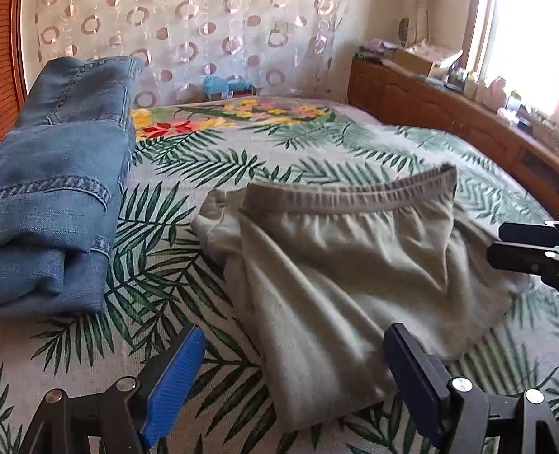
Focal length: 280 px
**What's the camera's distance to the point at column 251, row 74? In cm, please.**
171.0

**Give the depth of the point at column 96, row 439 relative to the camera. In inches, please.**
3.1

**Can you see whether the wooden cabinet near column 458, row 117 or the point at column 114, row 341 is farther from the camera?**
wooden cabinet near column 458, row 117

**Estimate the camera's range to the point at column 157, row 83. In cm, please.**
154.4

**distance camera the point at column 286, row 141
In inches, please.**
11.7

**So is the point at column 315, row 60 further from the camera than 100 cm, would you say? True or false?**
true

